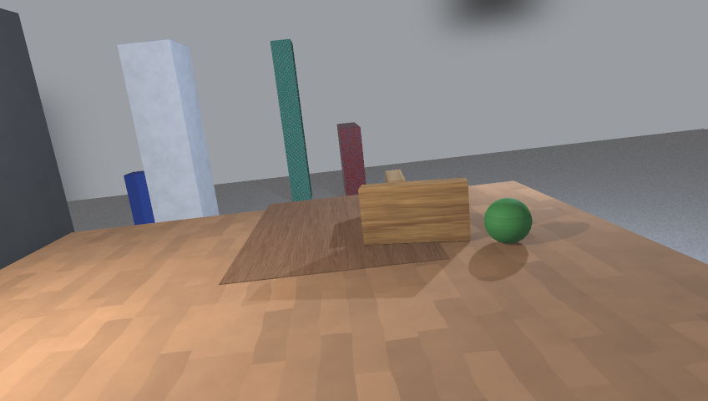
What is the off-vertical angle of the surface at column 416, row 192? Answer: 0°.
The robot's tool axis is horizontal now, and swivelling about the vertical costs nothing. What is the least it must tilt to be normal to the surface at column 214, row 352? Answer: 90°.
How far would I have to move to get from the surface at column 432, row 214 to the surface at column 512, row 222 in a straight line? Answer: 117 mm.
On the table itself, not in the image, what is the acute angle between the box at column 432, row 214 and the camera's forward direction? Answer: 79°.
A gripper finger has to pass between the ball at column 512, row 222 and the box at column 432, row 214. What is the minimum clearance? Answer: 21 mm.
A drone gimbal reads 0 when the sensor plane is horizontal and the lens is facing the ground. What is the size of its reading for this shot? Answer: 77°.
